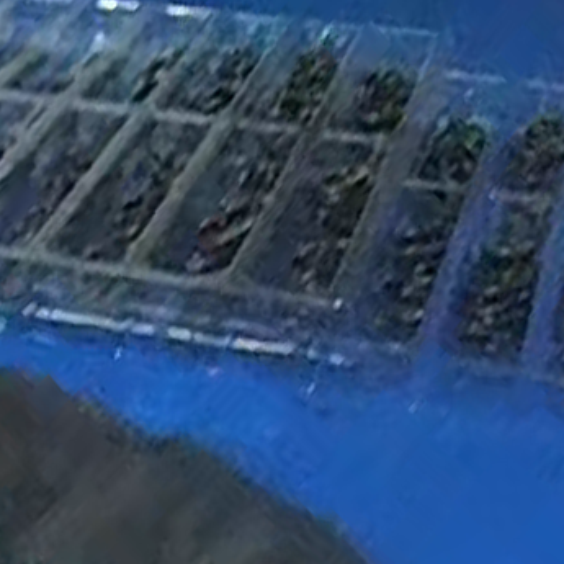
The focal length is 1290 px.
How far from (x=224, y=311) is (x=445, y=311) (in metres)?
0.12

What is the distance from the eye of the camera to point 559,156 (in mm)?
811

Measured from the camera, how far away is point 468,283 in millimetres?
698

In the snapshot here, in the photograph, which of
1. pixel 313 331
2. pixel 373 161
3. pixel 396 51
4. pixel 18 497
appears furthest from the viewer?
pixel 396 51

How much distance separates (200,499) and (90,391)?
14.4 centimetres

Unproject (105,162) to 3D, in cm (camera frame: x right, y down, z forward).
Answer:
(-9.9, -6.7, 71.6)

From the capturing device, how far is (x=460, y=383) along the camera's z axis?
0.64 m

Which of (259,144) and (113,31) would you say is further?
(113,31)

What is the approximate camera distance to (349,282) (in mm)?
670

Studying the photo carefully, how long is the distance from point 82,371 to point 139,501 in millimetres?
135

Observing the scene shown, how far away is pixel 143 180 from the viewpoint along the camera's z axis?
0.73m

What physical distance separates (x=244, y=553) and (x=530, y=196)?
31.7cm

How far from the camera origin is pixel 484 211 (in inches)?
29.38

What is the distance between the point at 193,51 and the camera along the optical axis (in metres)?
0.88

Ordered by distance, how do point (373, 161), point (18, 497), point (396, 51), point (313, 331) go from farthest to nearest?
1. point (396, 51)
2. point (373, 161)
3. point (313, 331)
4. point (18, 497)

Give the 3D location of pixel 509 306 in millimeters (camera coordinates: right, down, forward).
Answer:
(119, 13, 683)

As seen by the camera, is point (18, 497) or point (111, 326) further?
point (111, 326)

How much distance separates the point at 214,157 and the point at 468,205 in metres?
0.15

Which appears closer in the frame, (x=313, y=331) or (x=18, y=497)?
(x=18, y=497)

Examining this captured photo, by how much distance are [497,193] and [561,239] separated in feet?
0.17

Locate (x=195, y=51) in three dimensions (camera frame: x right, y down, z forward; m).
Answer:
(-0.060, -0.159, 0.883)

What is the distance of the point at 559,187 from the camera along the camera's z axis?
771mm

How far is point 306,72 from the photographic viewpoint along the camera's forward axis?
0.82 m
